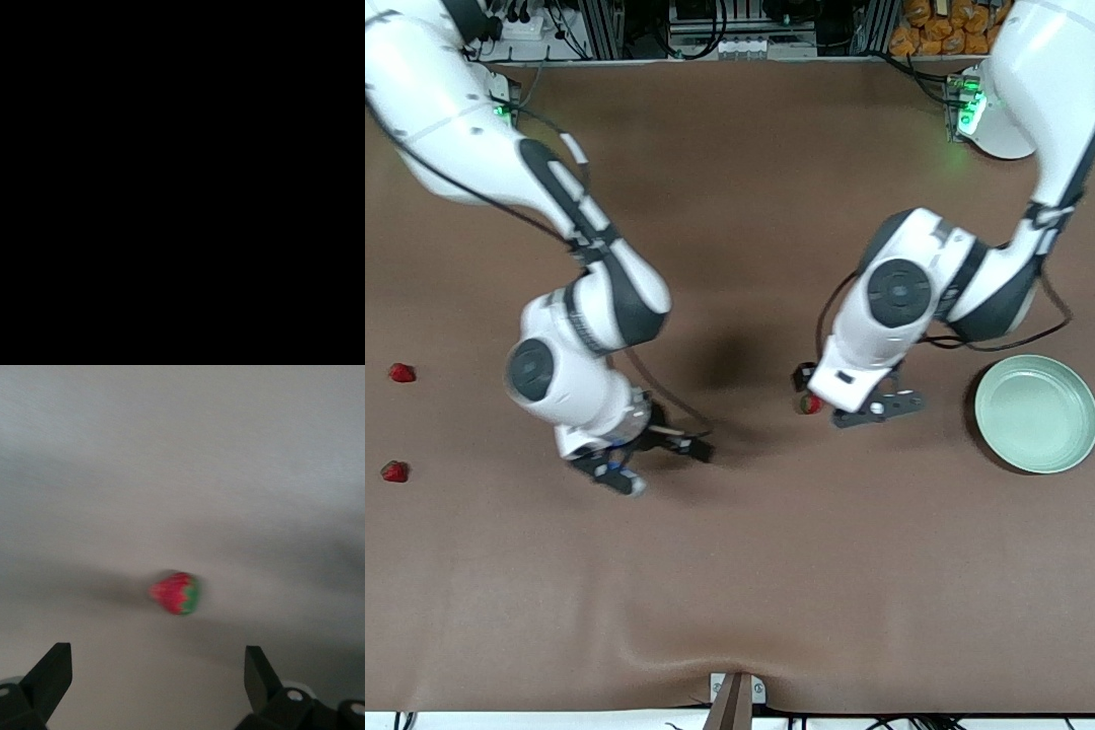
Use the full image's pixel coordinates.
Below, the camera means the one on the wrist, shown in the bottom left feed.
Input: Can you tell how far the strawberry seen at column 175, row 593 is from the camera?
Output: Approximately 21.4 cm.
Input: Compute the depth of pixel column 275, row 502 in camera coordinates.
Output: Approximately 21.8 cm.
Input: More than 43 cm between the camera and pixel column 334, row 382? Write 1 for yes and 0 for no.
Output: 0
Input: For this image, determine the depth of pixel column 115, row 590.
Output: Approximately 22.8 cm.
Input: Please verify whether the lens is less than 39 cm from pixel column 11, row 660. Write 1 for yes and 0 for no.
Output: 1
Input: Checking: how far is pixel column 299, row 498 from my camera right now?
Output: Approximately 21.8 cm.
